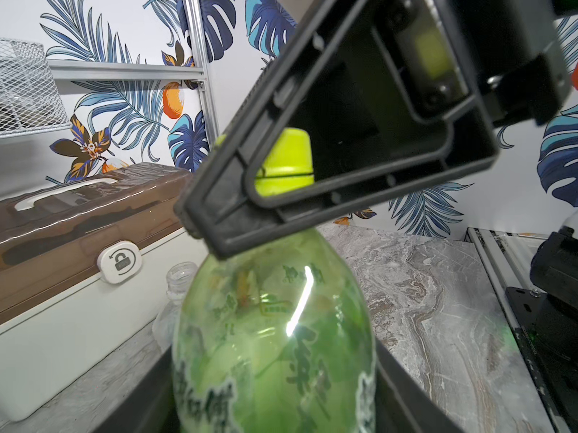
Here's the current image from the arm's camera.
How far from the camera would you say the spot at <181, 15> is, in mm? Return JSON. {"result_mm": 641}
How far from the camera would you say the spot at <50, 320> is, in mm? Return JSON. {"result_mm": 283}
How far from the camera would you say the spot at <169, 397> is, in mm? Return JSON. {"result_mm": 73}
How far from the camera would you say the spot at <92, 258> is, in mm? Return JSON. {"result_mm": 311}
How far from the camera would you say the spot at <523, 337> is, in mm? Return JSON. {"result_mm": 363}
